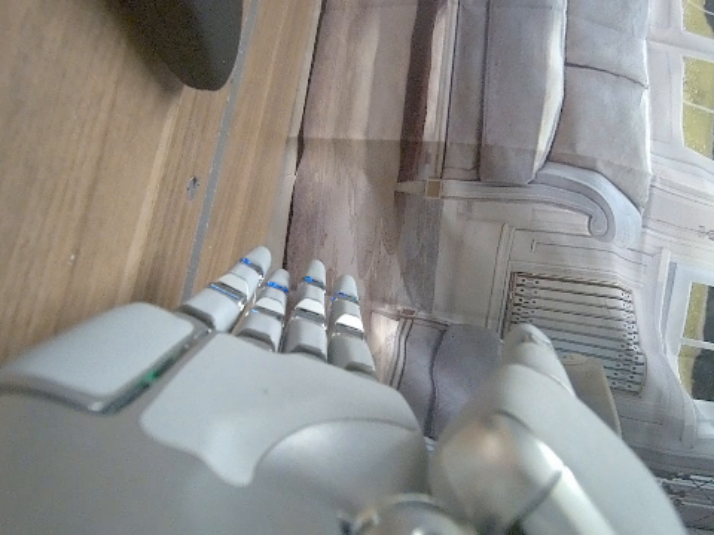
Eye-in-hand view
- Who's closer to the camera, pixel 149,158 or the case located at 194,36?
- The closer one is the case located at 194,36.
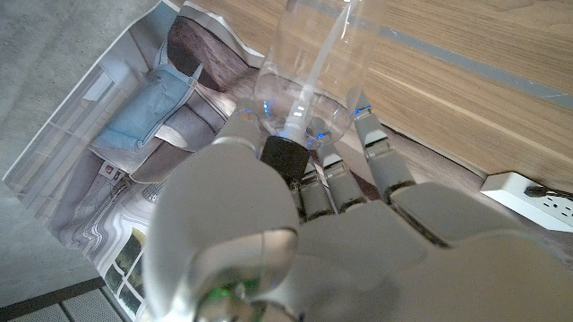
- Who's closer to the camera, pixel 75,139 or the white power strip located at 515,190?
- The closer one is the white power strip located at 515,190.
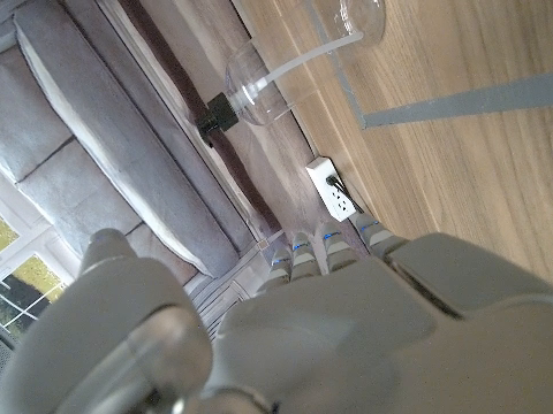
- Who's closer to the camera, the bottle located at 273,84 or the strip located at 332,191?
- The closer one is the bottle.
